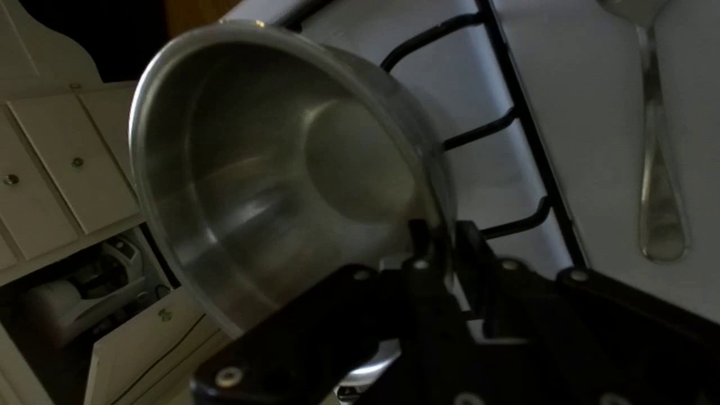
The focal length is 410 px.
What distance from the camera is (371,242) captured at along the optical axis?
0.245 meters

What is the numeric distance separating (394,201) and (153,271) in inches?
59.40

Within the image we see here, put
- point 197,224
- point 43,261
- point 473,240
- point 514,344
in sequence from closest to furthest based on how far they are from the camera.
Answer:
1. point 514,344
2. point 473,240
3. point 197,224
4. point 43,261

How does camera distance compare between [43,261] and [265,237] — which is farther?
[43,261]

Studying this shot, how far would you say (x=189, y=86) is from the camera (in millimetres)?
196

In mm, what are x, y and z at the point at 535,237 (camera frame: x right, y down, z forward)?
(111, 22, 267)

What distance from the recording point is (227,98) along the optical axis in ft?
0.700

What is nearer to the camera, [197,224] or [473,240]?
[473,240]

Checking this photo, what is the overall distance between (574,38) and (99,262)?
1.658m

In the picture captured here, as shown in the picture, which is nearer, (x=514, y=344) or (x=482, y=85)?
(x=514, y=344)

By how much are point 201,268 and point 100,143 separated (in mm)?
1459

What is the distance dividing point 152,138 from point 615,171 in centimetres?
24.7

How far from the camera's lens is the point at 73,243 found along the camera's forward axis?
127.0 cm

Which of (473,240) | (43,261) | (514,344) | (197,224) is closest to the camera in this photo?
(514,344)

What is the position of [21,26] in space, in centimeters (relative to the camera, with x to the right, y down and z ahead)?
(-111.1, -57.8, 134.1)

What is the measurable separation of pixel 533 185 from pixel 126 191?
4.948 feet

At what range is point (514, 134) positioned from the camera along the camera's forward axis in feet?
0.821

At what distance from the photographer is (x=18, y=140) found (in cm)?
122.9

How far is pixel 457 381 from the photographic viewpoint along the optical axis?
0.239 ft

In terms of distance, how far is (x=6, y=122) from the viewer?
3.991 feet

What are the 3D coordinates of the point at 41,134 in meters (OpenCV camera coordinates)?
(-0.997, -0.217, 1.279)

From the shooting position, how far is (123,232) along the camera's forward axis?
4.858 ft

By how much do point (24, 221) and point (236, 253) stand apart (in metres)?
1.288
